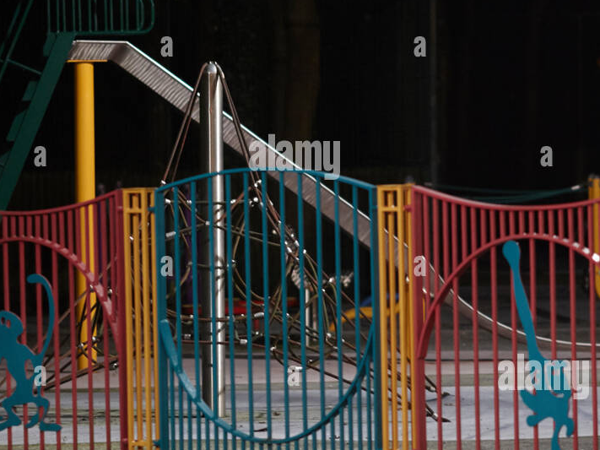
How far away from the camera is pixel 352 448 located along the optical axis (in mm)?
9062

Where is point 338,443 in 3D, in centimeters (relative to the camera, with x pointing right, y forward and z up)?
(26, 1115, -147)

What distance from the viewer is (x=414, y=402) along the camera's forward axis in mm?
9020

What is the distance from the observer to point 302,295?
9133 mm

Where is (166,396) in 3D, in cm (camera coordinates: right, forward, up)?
(-77, 959, -99)

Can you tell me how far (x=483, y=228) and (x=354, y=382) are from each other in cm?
114

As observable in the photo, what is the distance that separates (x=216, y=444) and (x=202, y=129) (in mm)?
3827

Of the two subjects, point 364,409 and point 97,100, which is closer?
point 364,409

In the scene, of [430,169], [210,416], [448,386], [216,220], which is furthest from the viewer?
[430,169]

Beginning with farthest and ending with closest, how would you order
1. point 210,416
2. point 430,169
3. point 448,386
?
point 430,169 → point 448,386 → point 210,416

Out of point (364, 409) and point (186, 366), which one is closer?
point (364, 409)

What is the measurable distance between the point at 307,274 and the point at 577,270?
1032cm

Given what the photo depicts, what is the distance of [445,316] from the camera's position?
20998mm

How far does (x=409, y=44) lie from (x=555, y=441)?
13.8m

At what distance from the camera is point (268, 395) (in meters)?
9.00

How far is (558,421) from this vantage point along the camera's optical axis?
8.81 m

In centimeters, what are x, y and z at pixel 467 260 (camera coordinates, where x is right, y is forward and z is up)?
(92, 902, -19)

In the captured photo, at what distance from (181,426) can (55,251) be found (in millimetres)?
1316

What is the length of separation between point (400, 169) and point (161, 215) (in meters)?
13.1

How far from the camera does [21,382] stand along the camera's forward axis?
32.5 feet

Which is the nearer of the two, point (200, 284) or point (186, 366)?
point (200, 284)

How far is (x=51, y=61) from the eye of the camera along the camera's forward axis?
1536 cm

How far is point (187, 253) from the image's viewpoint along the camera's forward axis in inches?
629
